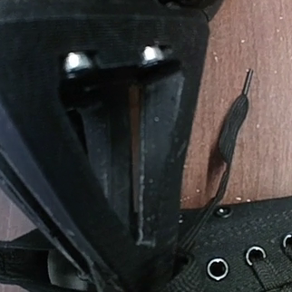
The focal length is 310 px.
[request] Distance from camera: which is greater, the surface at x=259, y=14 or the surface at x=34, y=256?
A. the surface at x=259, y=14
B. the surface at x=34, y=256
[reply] A
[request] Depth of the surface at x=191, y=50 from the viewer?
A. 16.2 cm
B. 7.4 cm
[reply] B
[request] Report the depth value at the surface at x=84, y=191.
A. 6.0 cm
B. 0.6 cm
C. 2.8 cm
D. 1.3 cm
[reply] A
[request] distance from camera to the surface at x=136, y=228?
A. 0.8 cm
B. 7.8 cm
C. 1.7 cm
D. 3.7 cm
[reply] B
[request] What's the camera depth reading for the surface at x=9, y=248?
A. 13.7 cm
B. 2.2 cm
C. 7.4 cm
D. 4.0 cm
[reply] A
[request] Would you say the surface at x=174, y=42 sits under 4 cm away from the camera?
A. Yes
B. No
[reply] B
